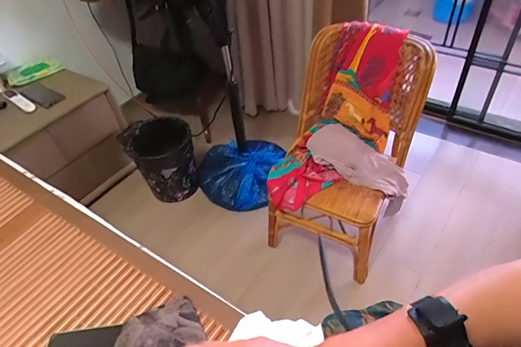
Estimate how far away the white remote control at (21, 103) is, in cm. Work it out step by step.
Opposite edges: (5, 92), (34, 111)
True span across the view: about 12.2 cm
Apparent span = sqrt((34 - 5)^2 + (111 - 92)^2) = 35 px
Focal length: about 380 px
Depth = focal length * true span / apparent span = 380 * 12.2 / 35 = 132.5 cm
